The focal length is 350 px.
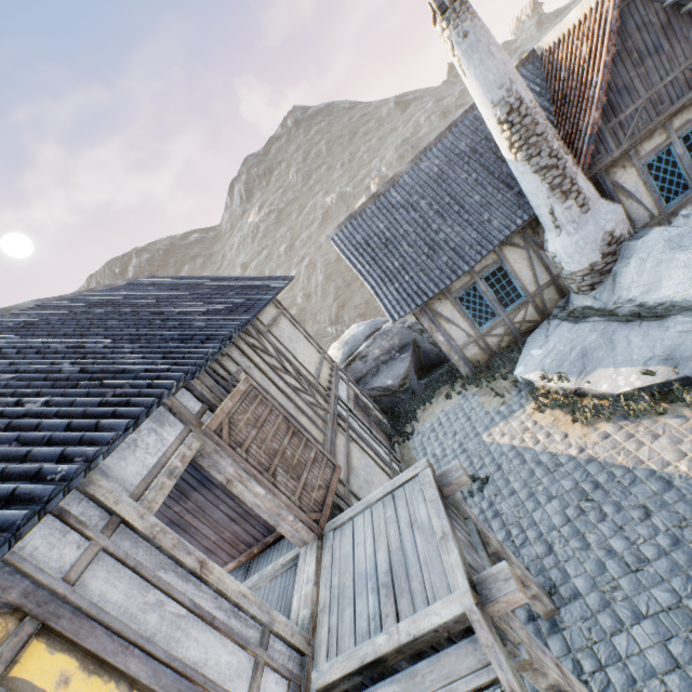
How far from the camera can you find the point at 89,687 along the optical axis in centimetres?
215

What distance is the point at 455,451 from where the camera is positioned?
28.8 feet

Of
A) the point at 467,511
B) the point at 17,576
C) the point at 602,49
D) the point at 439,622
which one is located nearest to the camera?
the point at 17,576

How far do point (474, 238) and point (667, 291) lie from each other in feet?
13.9

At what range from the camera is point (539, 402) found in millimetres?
7703

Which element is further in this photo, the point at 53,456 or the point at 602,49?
the point at 602,49

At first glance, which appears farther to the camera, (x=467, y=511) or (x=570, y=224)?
(x=570, y=224)

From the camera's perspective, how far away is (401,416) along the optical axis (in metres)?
11.4

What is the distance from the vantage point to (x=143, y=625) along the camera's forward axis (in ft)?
8.43

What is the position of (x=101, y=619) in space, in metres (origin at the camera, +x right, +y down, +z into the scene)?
(-1.68, 1.87, 2.37)

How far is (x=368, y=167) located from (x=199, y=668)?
77.4m

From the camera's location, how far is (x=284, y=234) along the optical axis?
235 ft

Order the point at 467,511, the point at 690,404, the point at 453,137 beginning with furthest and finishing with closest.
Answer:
the point at 453,137 → the point at 690,404 → the point at 467,511

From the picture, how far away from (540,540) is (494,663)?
4.04 m

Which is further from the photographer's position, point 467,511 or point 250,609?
point 467,511

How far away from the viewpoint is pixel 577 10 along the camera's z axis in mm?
7848

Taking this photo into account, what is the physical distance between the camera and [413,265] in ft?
32.3

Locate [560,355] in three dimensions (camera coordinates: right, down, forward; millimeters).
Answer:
(5108, 219, 8234)

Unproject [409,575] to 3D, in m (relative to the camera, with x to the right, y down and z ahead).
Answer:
(0.62, 2.25, 3.39)

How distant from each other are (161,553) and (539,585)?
5.02m

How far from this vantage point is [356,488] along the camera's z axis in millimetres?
6676

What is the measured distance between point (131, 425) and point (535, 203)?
9.30m

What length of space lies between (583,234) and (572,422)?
4.36m
